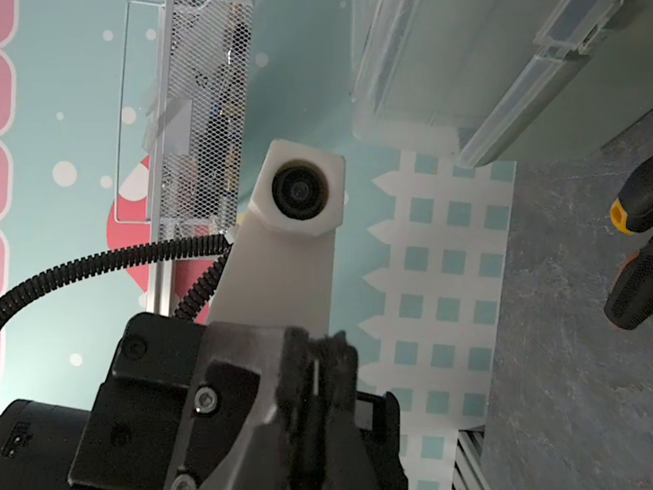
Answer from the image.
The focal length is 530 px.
1. How much further from the camera does the spot at x=221, y=75 appear to be than the spot at x=644, y=27? Use a full sentence.
From the viewpoint, the spot at x=221, y=75 is farther than the spot at x=644, y=27 by approximately 21.5 cm.
2. How far from the camera would you say the spot at x=281, y=30 is? Tell me briefly.
The depth of the spot at x=281, y=30 is 63.6 cm.
3. Can you tell how much farther the camera is from the spot at x=420, y=412 than from the spot at x=329, y=69? Use a full sentence.
The depth gap between the spot at x=329, y=69 and the farther spot at x=420, y=412 is 11.7 cm.
